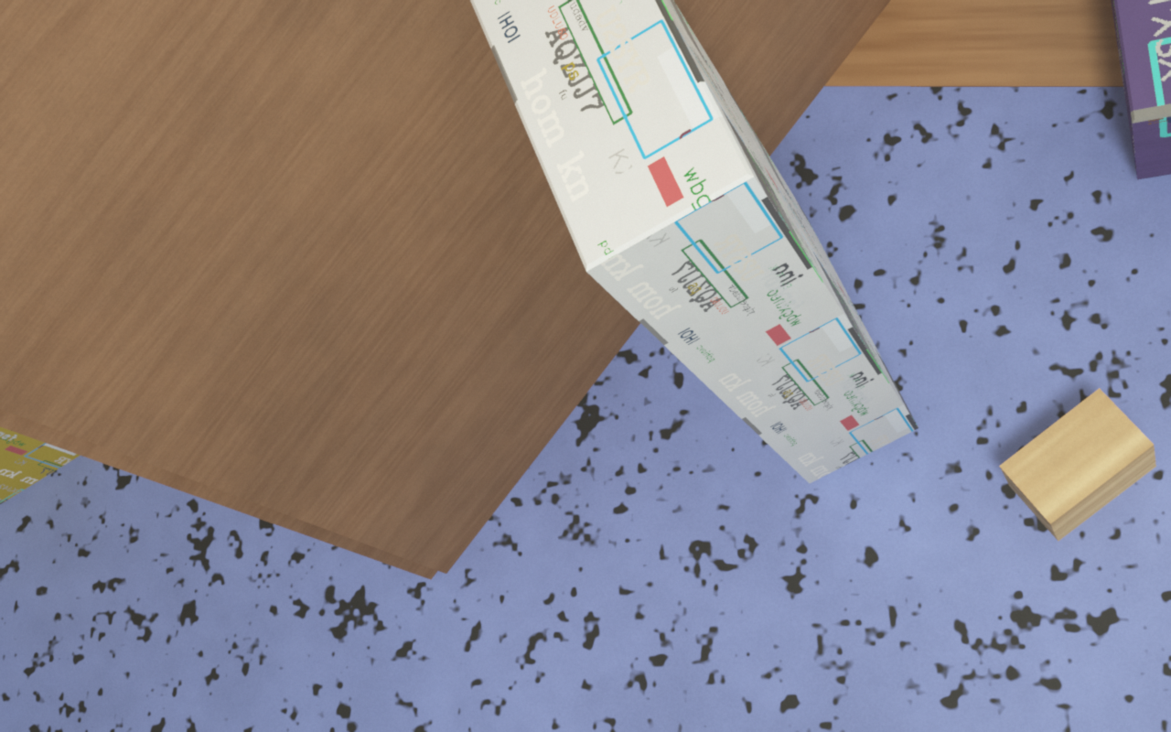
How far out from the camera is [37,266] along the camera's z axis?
0.287 m

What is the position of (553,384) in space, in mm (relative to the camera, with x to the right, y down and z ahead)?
(-11, 6, 462)

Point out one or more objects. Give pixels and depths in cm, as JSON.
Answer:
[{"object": "block", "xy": [1079, 464], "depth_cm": 38.4}]

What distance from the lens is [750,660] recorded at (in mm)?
428

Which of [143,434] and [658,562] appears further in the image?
[658,562]

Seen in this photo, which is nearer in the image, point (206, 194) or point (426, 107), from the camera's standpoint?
point (206, 194)

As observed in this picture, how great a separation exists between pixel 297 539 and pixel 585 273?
0.161 metres

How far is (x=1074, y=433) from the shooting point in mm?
387

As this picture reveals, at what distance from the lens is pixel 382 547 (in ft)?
1.448

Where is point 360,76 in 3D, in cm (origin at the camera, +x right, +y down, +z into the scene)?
(-5.3, -6.9, 32.3)

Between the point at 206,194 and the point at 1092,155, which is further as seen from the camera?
the point at 1092,155

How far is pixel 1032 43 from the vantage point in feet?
1.494

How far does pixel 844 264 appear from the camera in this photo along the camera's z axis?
1.502ft

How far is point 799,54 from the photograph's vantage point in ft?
1.502

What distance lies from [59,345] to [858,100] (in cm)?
28.7

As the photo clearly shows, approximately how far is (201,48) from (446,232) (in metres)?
0.105

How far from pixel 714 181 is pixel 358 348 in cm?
14.2

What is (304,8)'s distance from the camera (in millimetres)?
300
